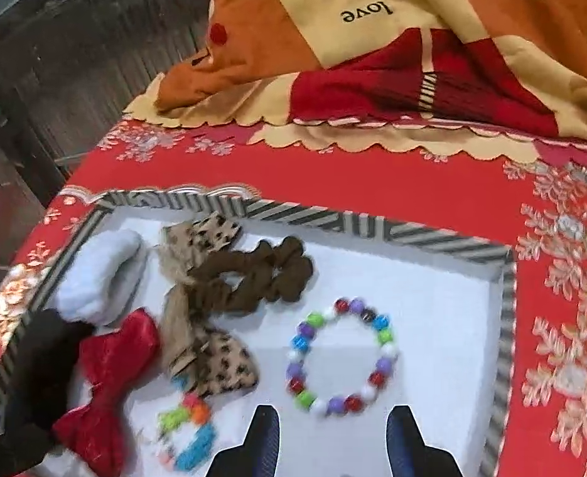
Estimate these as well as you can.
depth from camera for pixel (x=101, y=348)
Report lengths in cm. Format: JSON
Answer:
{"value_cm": 23.1}
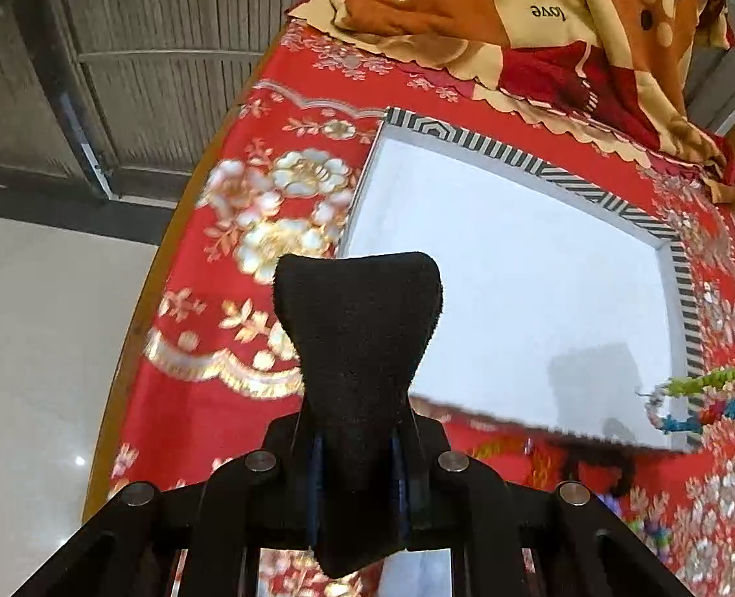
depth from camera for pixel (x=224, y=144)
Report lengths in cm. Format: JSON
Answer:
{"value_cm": 28.9}
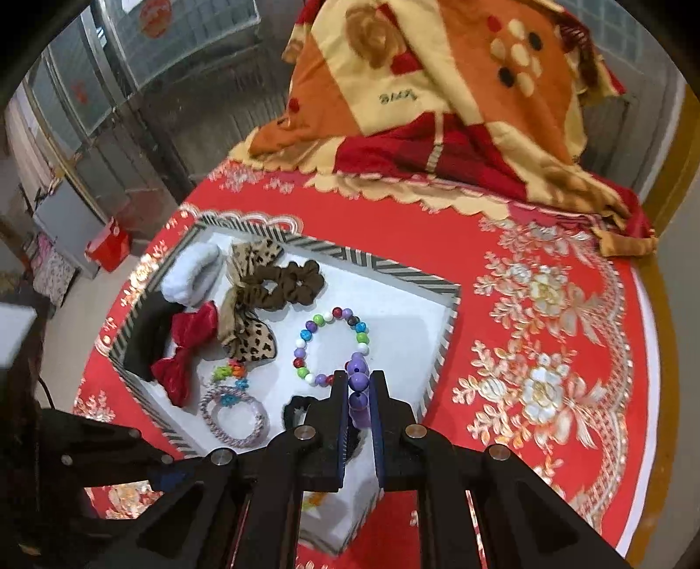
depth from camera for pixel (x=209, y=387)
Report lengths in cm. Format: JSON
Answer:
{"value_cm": 22.4}
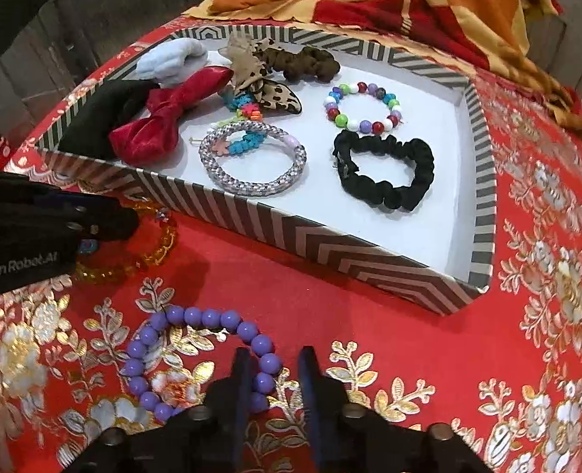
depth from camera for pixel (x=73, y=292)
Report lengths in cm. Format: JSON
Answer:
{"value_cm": 13.6}
